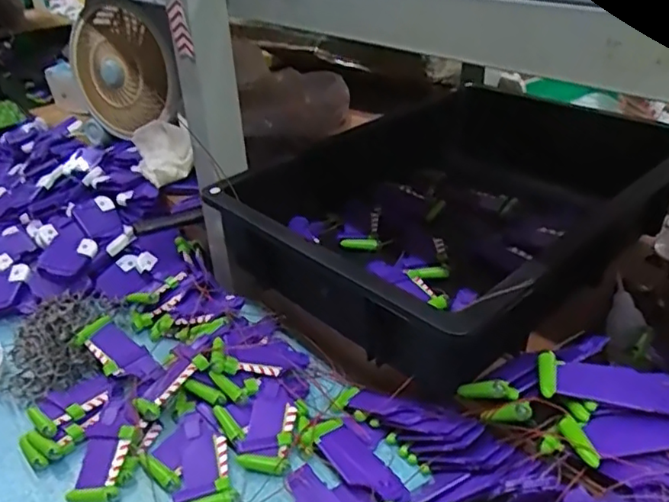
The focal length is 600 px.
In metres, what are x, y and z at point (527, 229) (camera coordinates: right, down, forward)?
(0.203, -0.023, 0.639)

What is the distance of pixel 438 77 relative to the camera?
959 millimetres

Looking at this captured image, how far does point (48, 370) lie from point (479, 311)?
0.405m

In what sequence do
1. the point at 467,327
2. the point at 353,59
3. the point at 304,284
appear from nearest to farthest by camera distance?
the point at 467,327
the point at 304,284
the point at 353,59

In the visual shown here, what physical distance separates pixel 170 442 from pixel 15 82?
141.7 centimetres

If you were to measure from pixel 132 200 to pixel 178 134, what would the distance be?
0.112 meters

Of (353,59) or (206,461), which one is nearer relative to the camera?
(206,461)

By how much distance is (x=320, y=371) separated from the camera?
0.577 meters

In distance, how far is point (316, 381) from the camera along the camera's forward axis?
1.840ft

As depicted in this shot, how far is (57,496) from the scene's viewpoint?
1.551ft

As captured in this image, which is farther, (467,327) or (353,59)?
(353,59)

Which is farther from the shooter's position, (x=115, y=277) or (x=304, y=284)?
(x=115, y=277)

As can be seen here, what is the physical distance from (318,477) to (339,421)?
2.28 inches

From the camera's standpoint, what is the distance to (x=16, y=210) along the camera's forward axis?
2.742 feet

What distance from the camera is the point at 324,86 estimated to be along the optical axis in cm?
78.6

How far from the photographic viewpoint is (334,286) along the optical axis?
1.615 ft

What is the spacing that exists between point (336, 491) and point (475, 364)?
0.478ft

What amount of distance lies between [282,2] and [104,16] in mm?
474

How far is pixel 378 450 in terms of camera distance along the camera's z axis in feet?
1.625

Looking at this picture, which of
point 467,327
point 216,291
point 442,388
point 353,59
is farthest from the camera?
point 353,59

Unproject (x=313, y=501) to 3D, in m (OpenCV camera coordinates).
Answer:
(-0.016, 0.186, 0.444)

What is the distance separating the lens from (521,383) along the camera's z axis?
1.433ft

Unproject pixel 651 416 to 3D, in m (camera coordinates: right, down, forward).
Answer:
(0.208, 0.109, 0.404)
